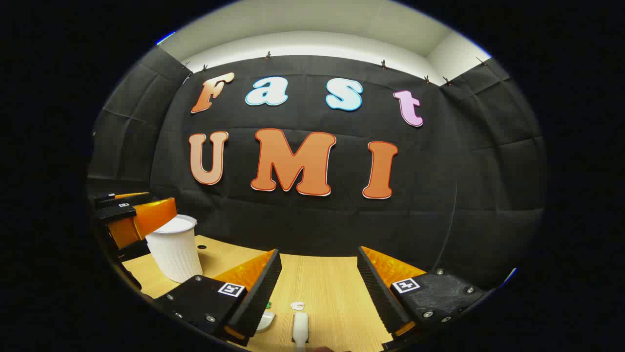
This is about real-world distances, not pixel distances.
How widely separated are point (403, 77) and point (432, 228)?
93.6 centimetres

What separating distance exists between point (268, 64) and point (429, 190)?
3.426 ft

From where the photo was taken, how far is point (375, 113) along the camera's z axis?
57.3cm

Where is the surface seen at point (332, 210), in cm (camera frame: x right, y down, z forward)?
(7.1, 13.1, 57.6)

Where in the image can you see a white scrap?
(297, 306)

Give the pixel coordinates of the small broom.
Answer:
(300,328)

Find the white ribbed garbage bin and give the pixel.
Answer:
(175, 249)

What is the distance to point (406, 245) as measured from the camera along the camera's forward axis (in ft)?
1.912

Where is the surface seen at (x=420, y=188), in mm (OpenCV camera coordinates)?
(475, 46, 579)

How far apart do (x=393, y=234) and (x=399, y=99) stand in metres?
0.720

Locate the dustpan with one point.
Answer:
(266, 321)

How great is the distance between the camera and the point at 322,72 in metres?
0.567

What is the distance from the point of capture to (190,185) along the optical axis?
53.9 cm

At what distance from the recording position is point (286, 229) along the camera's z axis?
0.587m

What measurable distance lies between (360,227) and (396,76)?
2.990 feet

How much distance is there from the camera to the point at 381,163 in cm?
56.9

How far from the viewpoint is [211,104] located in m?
0.548

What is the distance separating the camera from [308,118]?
561 mm
